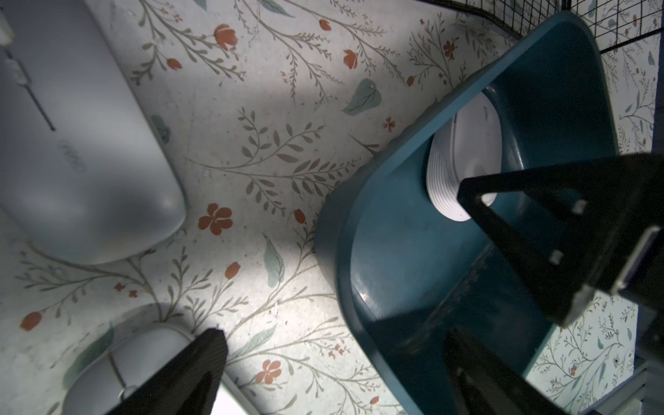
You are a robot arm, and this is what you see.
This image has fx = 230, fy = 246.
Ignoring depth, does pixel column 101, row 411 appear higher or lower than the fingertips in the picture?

lower

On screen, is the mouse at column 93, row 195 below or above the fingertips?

above

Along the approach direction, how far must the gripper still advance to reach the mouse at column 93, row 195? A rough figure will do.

2 cm

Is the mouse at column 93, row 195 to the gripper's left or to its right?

left

